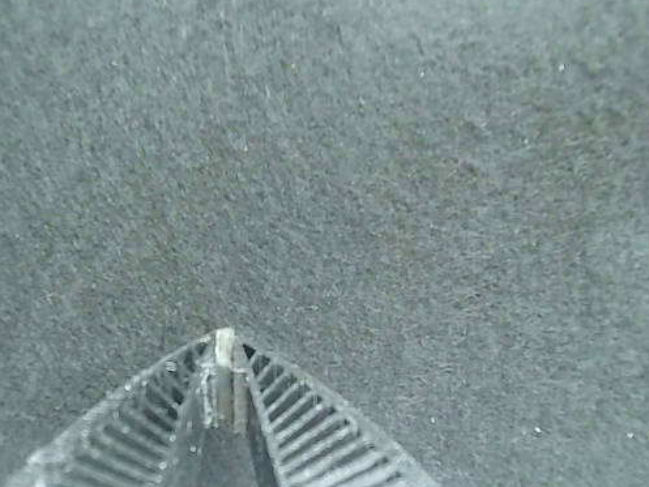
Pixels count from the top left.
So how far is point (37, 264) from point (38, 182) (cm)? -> approximately 1.8 cm
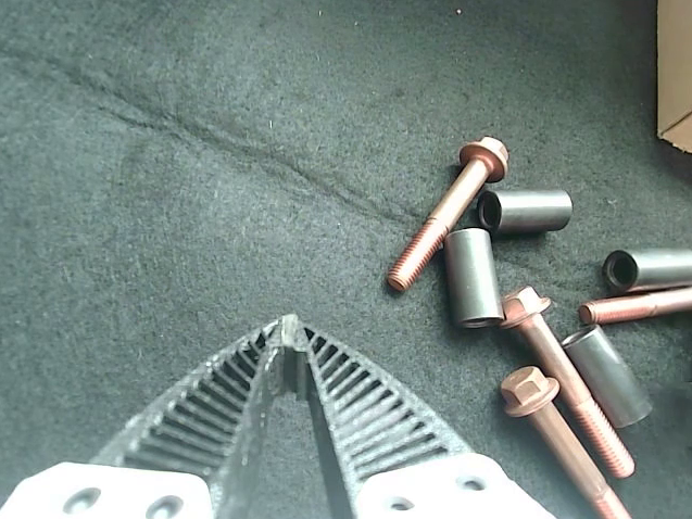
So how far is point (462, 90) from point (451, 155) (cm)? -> approximately 3.3 cm
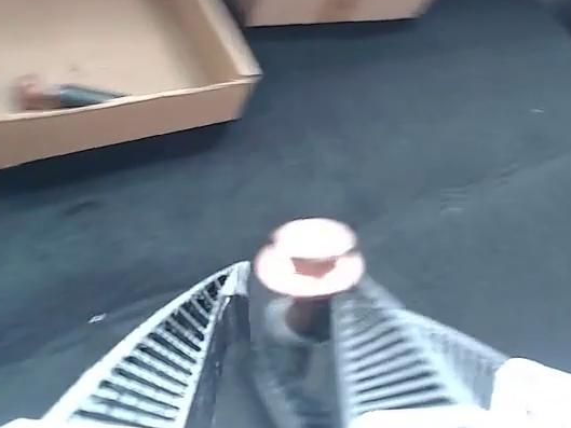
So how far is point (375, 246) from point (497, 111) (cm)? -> approximately 17.9 cm
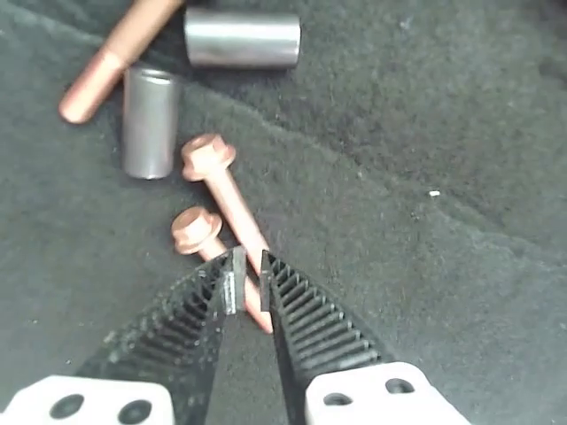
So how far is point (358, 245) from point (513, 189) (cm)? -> approximately 6.2 cm
